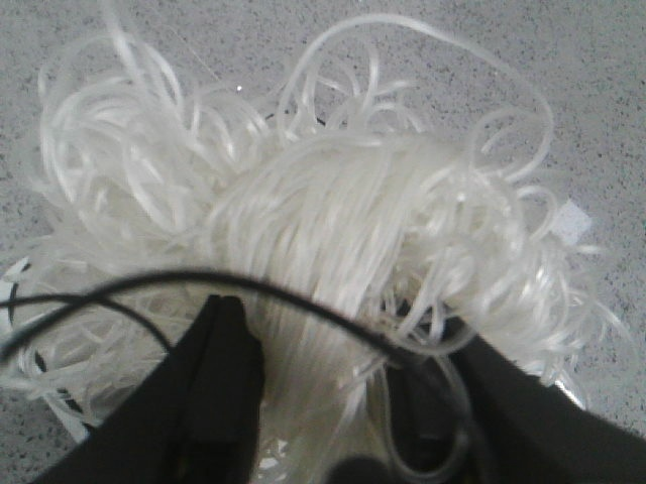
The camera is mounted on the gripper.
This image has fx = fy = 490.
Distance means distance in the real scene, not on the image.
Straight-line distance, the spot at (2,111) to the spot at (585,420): 246mm.
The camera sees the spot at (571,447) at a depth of 65mm.
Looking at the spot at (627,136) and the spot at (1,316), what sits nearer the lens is the spot at (1,316).
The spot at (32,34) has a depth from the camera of 241mm.
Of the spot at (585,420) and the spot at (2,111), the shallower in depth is the spot at (585,420).
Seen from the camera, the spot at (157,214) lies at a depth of 126mm.
